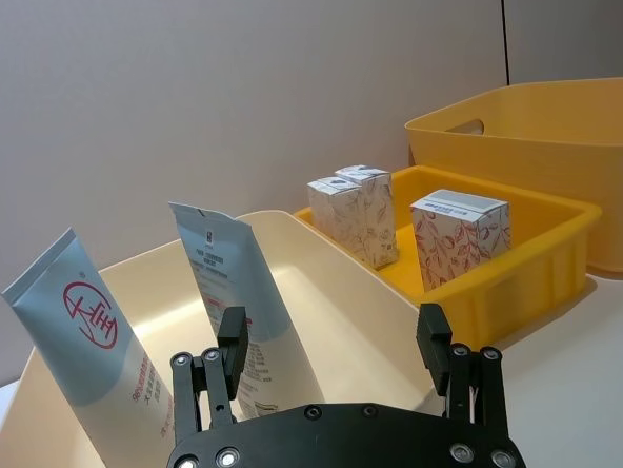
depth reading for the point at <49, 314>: 0.176m
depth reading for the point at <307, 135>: 0.485m
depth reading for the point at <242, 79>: 0.444m
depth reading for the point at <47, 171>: 0.402m
